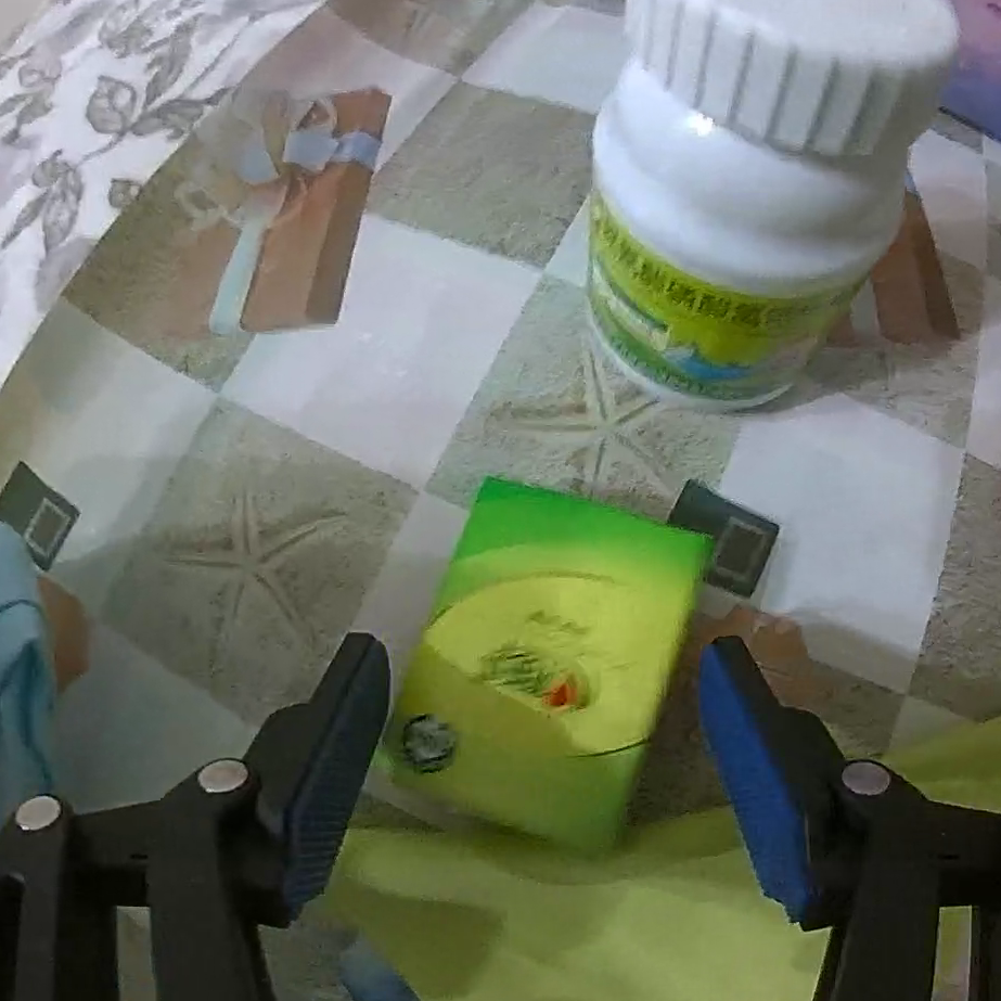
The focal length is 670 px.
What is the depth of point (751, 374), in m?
0.132
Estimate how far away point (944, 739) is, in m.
0.127
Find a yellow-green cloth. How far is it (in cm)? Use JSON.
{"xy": [630, 982], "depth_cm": 11.3}
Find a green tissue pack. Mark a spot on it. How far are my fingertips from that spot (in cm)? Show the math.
Where the fingertips would meet: at (541, 654), depth ~ 12.9 cm
Green tissue pack: at (539, 668), depth ~ 11.7 cm
Forward = object depth - fingertip depth = 11.7 - 12.9 = -1.2 cm
Right of the fingertips ~ -0.1 cm
Down from the fingertips ~ -0.1 cm
Distance = sqrt(forward**2 + right**2 + down**2) = sqrt((-1.2)**2 + (-0.1)**2 + (-0.1)**2) = 1.2 cm
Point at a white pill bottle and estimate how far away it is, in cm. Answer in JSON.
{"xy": [774, 95], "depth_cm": 7.2}
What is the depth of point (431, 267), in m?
0.174
